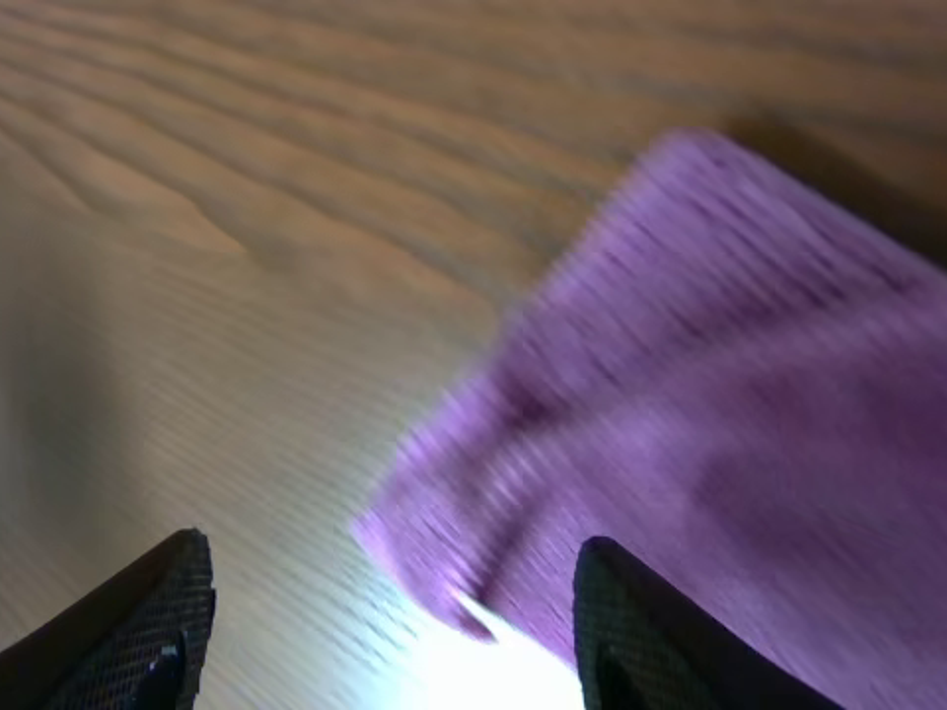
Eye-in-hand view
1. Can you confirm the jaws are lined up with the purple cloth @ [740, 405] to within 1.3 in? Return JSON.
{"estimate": false}
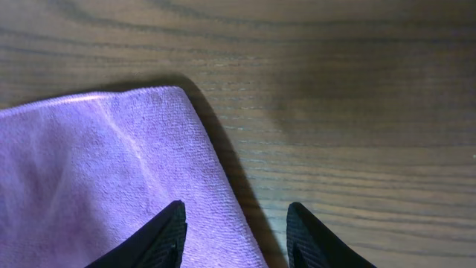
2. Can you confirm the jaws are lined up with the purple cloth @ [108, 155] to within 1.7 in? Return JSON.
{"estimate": false}
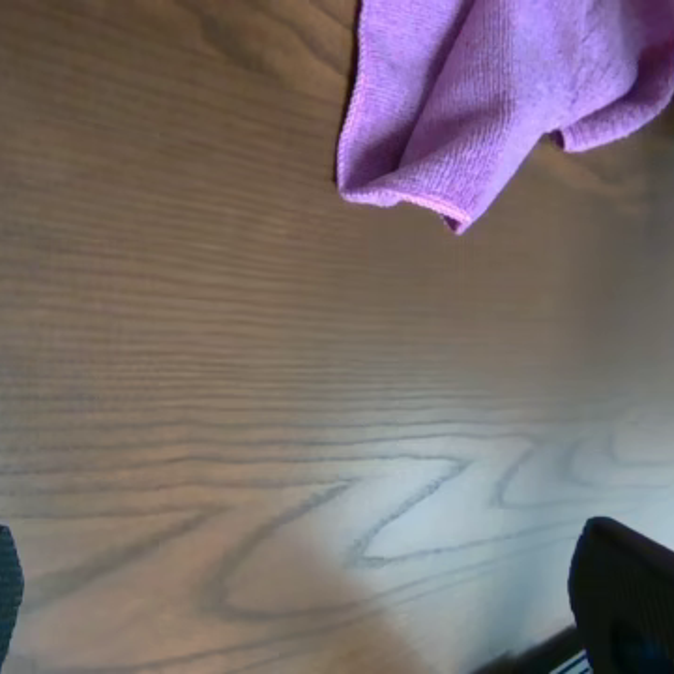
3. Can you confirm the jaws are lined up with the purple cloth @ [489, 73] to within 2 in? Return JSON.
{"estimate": false}
